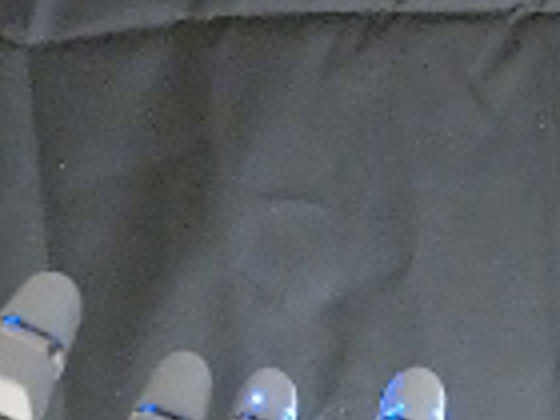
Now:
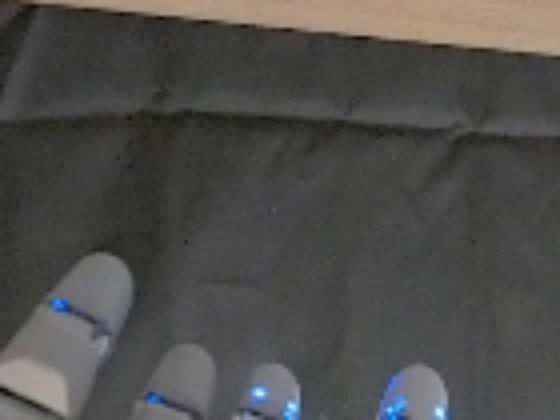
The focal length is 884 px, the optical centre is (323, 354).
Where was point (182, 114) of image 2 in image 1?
[223, 19]
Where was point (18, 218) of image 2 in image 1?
[59, 147]
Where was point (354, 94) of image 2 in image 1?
out of view
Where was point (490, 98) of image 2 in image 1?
out of view
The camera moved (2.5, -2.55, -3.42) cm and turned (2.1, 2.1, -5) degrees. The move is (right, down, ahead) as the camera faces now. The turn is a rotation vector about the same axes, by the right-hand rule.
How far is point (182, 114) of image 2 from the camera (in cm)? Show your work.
Same point in image 1: (223, 19)
Lens distortion: small, but non-square pixels can throw off triangulation
Estimated depth ≈ 51.3 cm
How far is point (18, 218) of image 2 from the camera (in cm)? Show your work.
Same point in image 1: (59, 147)
Lens distortion: small, but non-square pixels can throw off triangulation
Estimated depth ≈ 49.9 cm
